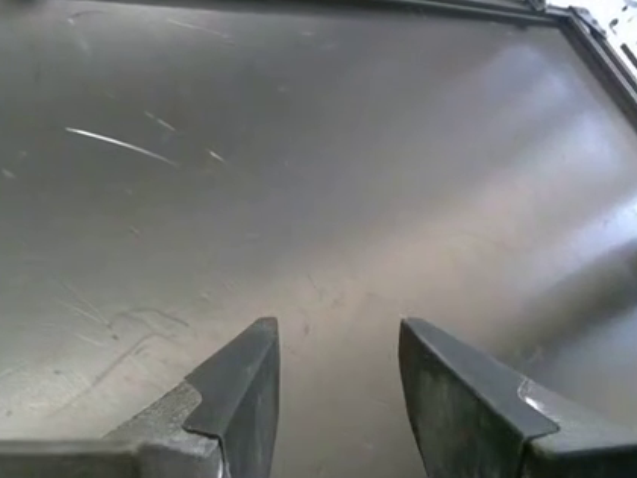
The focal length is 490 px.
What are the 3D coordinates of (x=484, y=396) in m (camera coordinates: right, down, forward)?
(0.023, 0.022, 0.069)

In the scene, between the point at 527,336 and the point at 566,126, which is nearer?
the point at 527,336

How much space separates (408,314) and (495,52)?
335 millimetres

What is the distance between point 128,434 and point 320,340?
0.185m

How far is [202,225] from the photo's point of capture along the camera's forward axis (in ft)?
0.788

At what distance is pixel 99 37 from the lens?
268 millimetres

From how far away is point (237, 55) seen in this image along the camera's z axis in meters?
0.313

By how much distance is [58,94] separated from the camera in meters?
0.238

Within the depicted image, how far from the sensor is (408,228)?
30.7cm

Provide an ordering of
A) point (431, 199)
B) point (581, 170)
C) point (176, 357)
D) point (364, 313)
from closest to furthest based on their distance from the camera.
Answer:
point (176, 357), point (364, 313), point (431, 199), point (581, 170)

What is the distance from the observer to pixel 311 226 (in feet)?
0.891

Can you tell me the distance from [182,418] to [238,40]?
0.996 ft

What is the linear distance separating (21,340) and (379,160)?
232 mm

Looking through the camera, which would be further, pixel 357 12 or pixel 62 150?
pixel 357 12

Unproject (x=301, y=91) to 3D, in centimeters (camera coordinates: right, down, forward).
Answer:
(-1.2, -9.6, 32.4)

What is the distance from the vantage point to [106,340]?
0.632 feet

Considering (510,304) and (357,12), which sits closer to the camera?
(510,304)

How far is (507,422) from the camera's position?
6.2 centimetres

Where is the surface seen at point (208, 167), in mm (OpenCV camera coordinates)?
(-59, -38, 259)

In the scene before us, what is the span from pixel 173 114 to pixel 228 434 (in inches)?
9.27

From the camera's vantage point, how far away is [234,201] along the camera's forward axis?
256 mm

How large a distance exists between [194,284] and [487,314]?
0.588 feet

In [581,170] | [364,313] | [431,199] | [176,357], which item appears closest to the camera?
[176,357]
